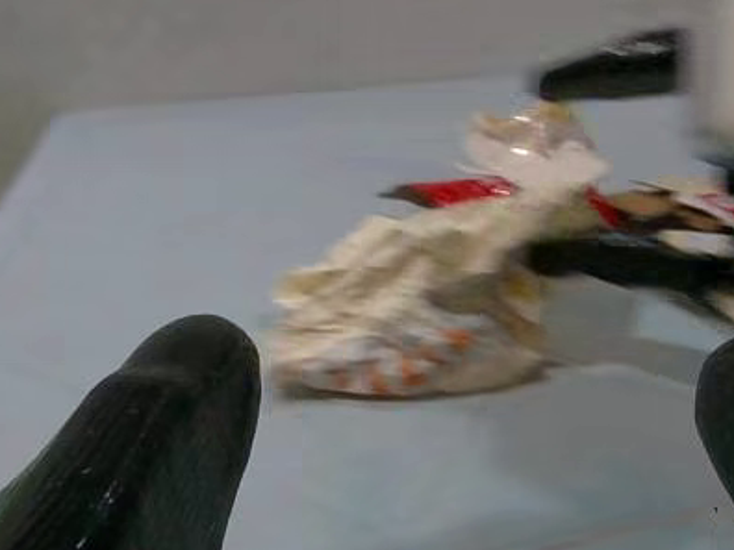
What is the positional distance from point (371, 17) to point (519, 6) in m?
0.185

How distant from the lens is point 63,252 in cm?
44.9

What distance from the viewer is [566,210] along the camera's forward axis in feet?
1.003

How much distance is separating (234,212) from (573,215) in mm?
253

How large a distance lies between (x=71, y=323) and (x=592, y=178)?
26.8 centimetres

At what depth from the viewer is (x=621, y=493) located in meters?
0.223

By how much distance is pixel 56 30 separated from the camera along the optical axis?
2.907 feet

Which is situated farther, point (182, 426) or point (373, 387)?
point (373, 387)

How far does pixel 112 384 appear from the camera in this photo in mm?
78

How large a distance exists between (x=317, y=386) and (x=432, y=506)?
2.85 inches

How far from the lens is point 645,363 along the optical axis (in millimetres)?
288

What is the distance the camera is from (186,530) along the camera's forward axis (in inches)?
3.01

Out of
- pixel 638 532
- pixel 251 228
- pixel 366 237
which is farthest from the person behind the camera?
pixel 251 228

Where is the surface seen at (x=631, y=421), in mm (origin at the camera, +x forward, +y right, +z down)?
(255, 92, 51)

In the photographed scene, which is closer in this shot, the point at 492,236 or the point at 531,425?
the point at 531,425

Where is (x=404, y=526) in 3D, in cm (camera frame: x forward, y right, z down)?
(21.8, 1.1, 7.4)

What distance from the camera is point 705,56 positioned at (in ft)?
0.594

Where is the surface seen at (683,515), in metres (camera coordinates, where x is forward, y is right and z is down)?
(0.213, 0.093, 0.071)

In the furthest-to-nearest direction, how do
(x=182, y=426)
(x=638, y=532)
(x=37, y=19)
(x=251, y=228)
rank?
1. (x=37, y=19)
2. (x=251, y=228)
3. (x=638, y=532)
4. (x=182, y=426)

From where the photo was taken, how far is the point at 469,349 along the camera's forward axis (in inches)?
10.69

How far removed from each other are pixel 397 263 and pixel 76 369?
138mm

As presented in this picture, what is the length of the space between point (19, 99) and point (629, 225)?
743 mm
